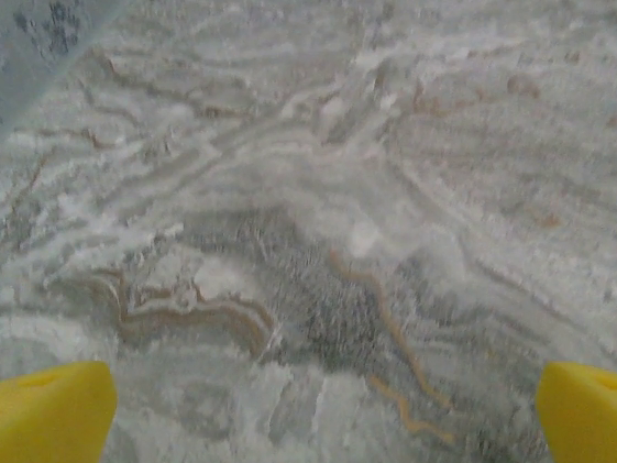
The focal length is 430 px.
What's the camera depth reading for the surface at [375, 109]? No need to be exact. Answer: 19 centimetres
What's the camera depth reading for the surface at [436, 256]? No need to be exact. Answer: 15 centimetres
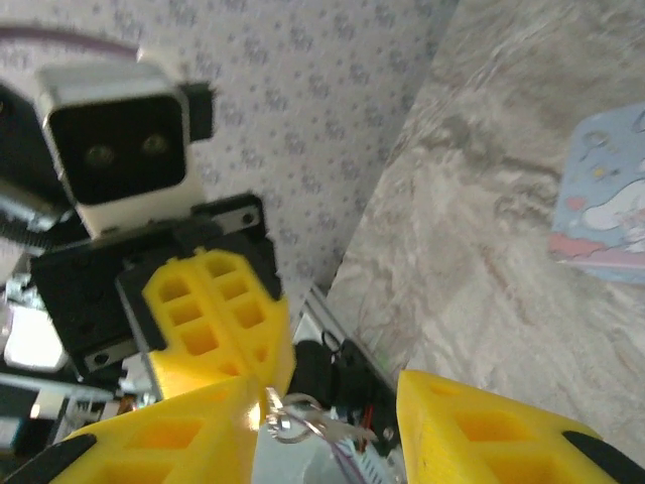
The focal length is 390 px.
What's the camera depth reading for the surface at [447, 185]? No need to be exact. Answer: 58 centimetres
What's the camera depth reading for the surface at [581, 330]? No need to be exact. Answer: 35 centimetres
